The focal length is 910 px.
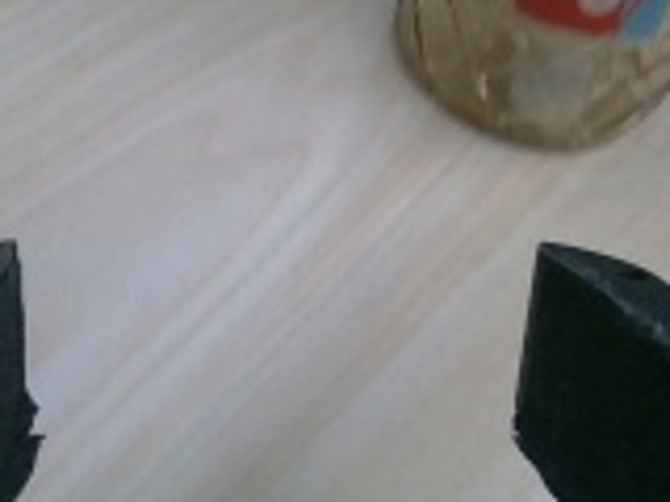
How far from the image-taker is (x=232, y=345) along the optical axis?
18.5cm

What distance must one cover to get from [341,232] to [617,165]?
0.253ft

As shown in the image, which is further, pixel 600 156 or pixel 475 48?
pixel 600 156

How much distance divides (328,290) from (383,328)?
0.014m

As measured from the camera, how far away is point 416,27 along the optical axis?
0.230 meters

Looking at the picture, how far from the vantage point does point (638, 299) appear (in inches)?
3.60

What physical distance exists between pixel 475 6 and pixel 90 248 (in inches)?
4.04

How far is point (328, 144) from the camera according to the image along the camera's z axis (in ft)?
0.724

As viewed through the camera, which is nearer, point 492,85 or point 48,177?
point 48,177

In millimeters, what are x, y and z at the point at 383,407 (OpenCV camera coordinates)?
(9, 31, 186)

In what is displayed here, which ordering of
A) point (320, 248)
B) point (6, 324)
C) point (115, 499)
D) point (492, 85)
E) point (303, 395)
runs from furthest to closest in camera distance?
1. point (492, 85)
2. point (320, 248)
3. point (303, 395)
4. point (115, 499)
5. point (6, 324)

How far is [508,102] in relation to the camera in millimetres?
225

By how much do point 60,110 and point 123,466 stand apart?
8.8cm

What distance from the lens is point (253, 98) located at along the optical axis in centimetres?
22.3

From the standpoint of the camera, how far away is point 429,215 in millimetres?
216

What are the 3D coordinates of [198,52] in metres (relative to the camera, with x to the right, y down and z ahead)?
(-0.035, -0.050, 0.227)

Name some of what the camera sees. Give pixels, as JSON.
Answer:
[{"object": "glass", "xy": [584, 39]}]

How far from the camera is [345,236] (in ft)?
0.679
